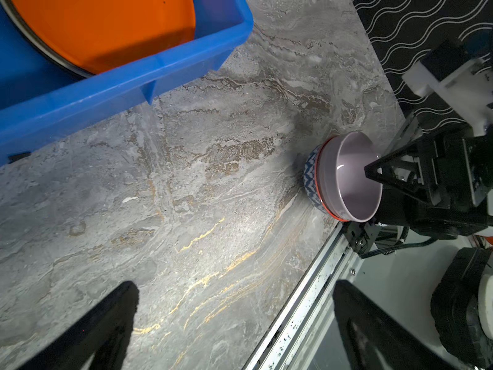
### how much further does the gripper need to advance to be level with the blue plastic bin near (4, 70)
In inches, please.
About 5.7 inches along the axis.

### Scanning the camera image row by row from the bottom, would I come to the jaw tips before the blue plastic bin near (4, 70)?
Yes.

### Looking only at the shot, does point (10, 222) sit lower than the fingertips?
No.

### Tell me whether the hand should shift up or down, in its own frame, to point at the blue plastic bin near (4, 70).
It's up.

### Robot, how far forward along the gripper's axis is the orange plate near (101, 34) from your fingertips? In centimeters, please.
It's 17.2 centimeters.

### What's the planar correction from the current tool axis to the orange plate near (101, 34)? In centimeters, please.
It's 12.7 centimeters to the left and 11.1 centimeters up in the gripper's frame.

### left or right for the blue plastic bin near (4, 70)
From what I can see, left.

